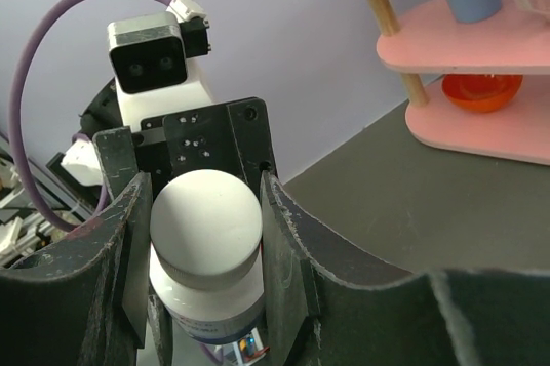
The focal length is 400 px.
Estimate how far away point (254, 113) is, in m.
0.232
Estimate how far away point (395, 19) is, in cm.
65.8
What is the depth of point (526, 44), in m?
0.494
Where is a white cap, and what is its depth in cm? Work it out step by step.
Location: (206, 222)
Edge pixels: (205, 170), (205, 288)
Span in pixels = 288 - 170 = 118 px
True span ≈ 3.9 cm
Depth = focal length * true span / span in pixels = 400 * 3.9 / 118 = 13.2 cm
